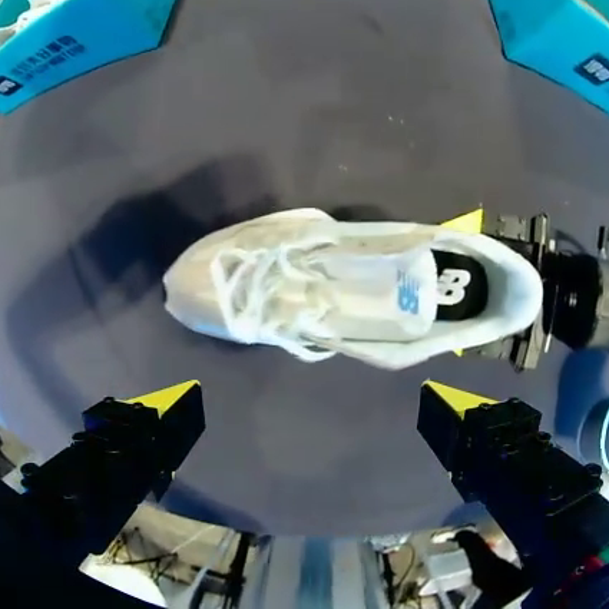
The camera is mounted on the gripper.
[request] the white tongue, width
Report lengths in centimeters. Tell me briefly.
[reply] roughly 6.8 cm
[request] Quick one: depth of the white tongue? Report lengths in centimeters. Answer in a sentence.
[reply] Its depth is about 18.0 cm.
